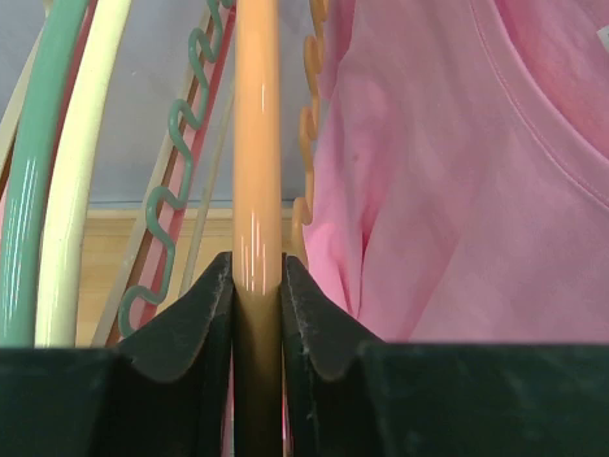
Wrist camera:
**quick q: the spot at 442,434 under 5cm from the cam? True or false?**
true

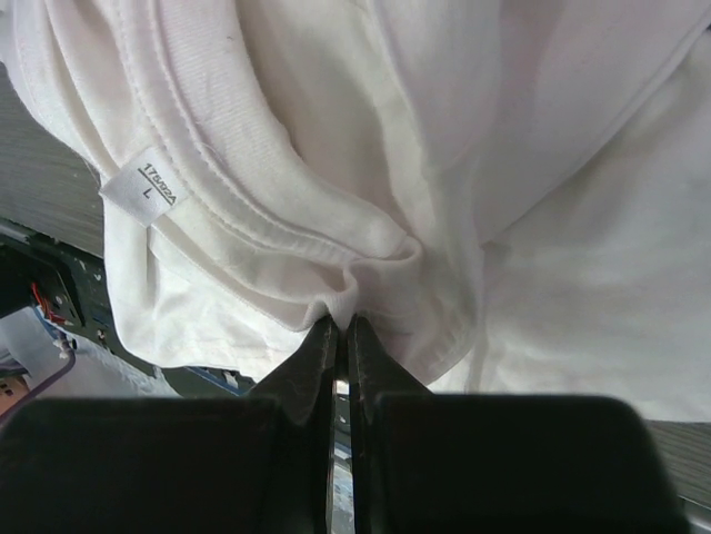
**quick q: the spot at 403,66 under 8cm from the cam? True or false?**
false

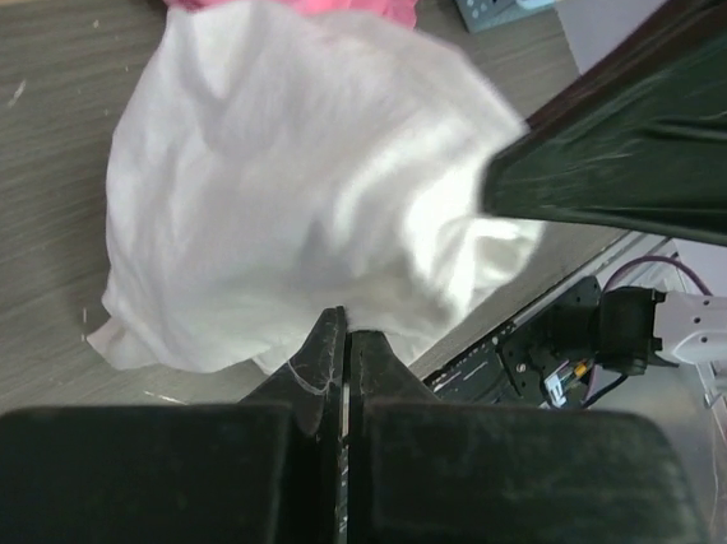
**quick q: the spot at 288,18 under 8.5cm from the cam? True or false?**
false

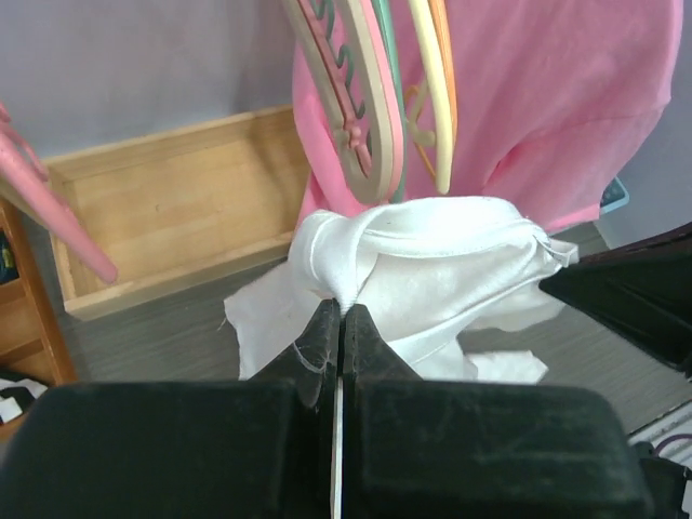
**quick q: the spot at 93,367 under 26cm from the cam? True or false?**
false

